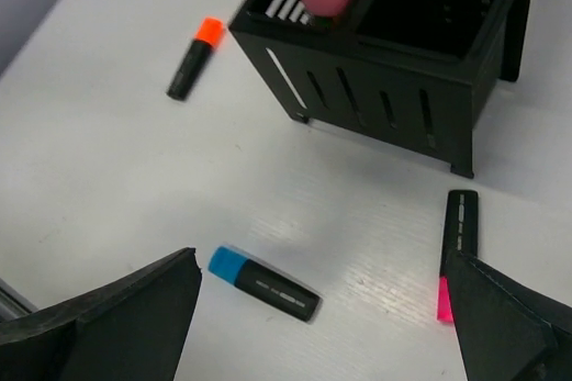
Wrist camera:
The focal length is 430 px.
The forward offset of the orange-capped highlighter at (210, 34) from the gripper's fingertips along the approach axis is fifteen inches.
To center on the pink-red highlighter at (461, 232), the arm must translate right.
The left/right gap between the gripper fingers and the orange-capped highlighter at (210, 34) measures six inches left.
